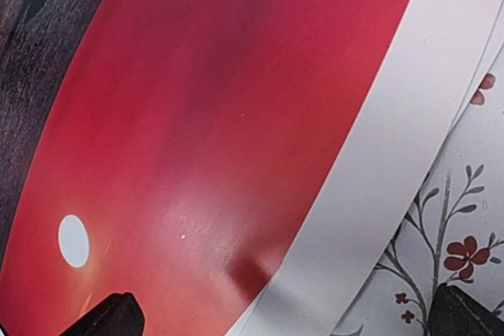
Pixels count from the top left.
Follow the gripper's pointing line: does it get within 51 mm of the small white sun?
No
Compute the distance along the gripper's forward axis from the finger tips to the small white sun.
53 mm
